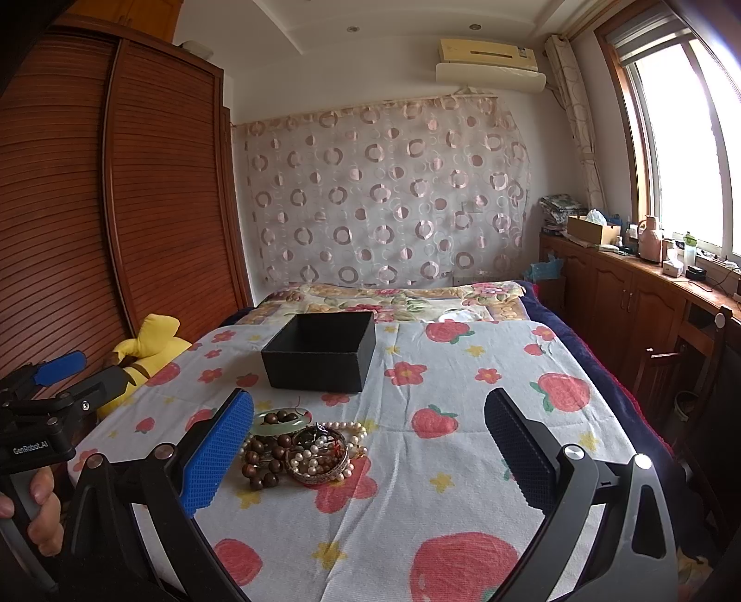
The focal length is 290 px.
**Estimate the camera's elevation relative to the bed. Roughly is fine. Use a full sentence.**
The lens's height over the bed is 0.22 m.

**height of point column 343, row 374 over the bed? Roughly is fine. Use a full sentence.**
Point column 343, row 374 is 0.03 m above the bed.

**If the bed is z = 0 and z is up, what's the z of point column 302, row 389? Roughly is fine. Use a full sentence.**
Relative to the bed, the height of point column 302, row 389 is 0.00 m.

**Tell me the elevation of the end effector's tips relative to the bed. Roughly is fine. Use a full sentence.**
To bring its tips level with the bed, the hand must descend 0.14 m.

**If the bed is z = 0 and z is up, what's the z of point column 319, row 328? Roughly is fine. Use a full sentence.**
Point column 319, row 328 is 0.03 m above the bed.

